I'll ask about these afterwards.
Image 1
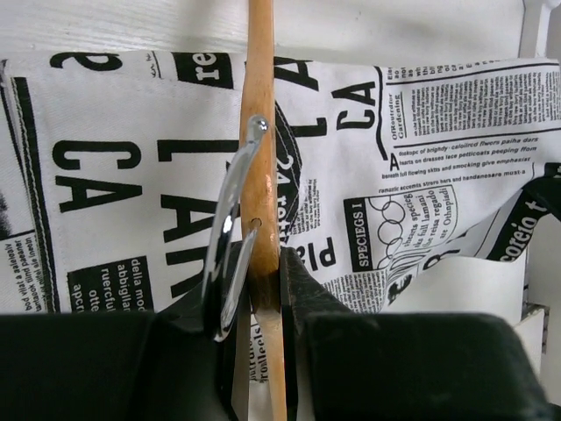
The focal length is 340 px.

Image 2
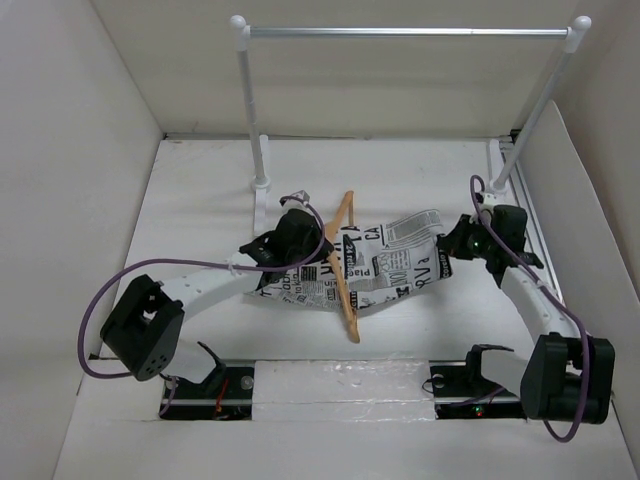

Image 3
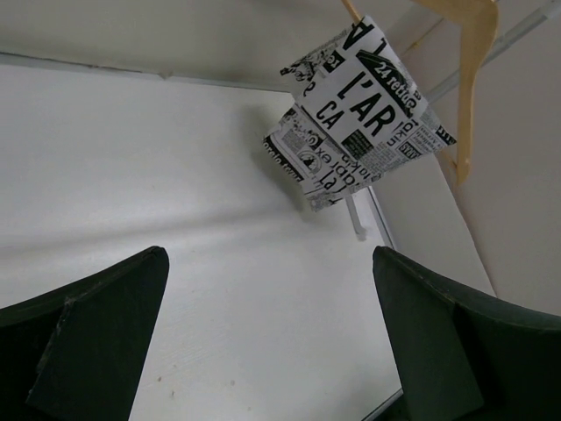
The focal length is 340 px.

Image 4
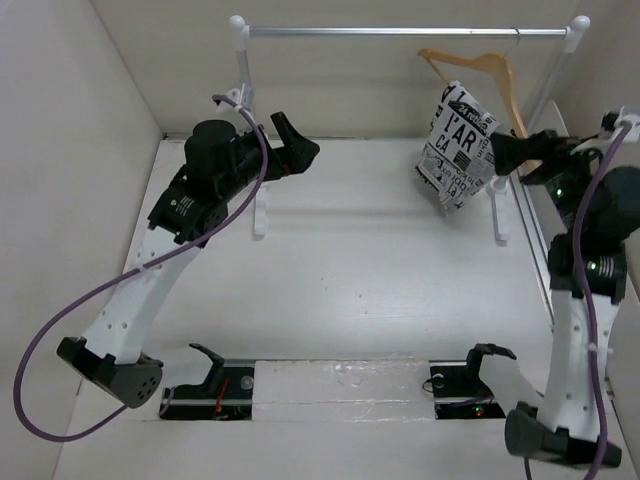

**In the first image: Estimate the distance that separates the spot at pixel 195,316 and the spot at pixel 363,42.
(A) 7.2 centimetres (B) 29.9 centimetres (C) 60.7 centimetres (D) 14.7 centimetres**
B

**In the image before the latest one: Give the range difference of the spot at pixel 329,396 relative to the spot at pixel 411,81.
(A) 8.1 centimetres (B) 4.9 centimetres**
A

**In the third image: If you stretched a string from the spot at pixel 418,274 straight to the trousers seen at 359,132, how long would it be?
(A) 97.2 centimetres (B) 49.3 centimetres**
B

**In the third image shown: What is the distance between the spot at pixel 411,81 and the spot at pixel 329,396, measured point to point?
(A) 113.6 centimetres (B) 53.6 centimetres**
B

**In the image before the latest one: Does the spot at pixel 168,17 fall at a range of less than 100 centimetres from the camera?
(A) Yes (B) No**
A

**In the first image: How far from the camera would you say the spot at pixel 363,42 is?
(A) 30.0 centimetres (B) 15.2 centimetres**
A

